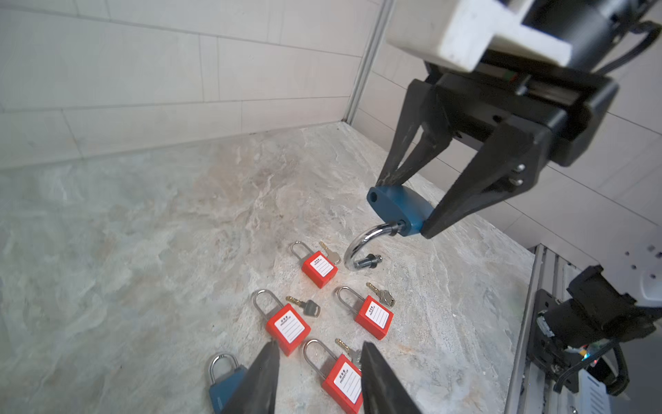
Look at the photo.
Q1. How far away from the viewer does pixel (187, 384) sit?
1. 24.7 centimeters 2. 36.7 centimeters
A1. 1

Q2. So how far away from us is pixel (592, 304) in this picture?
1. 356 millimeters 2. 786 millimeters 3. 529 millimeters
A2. 1

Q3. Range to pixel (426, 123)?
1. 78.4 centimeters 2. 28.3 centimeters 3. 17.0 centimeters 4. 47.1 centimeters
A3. 3

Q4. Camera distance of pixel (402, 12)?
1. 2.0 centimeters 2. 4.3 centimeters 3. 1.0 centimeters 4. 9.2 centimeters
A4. 4

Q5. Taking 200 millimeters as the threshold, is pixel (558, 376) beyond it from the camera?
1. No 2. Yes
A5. 2

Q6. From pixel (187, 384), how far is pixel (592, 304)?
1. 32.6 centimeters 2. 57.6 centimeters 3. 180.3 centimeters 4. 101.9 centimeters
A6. 2

